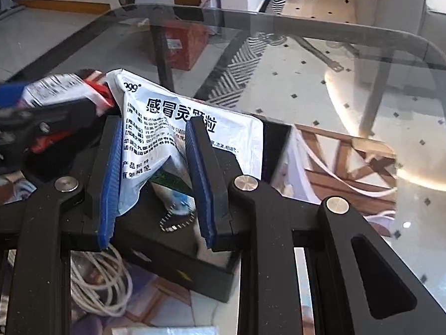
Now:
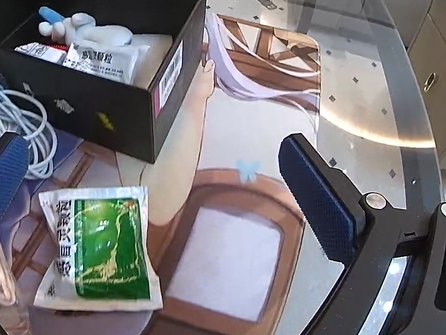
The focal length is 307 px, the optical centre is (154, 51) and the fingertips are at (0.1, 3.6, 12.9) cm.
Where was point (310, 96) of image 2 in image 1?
[385, 218]
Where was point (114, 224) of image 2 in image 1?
out of view
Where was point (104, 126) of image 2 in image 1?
[182, 277]
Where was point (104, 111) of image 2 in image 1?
[183, 270]
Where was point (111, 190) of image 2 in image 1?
[184, 330]
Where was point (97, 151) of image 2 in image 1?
[171, 288]
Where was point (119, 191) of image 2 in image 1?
[192, 331]
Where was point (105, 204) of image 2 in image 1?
out of view
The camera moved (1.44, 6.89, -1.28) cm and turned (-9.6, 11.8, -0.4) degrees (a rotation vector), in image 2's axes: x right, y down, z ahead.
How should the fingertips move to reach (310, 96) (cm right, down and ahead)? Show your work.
Same point in image 1: (385, 218)
Lens distortion: too large to triangulate
Depth by eye ≈ 24.2 cm
Right of the camera ≈ 13.6 cm
Down from the camera ≈ 3.9 cm
Offset = (right, down, depth) − fingertips = (13.6, 3.9, 24.2) − (0.1, 3.6, 12.9) = (13.5, 0.3, 11.3) cm
Between the fingers? no
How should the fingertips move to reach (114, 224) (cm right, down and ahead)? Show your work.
Same point in image 1: out of view, so can't triangulate
Depth by eye ≈ 15.7 cm
Right of the camera ≈ -2.3 cm
Down from the camera ≈ 10.0 cm
Offset = (right, down, depth) − fingertips = (-2.3, 10.0, 15.7) − (0.1, 3.6, 12.9) = (-2.4, 6.4, 2.8) cm
Between the fingers? no
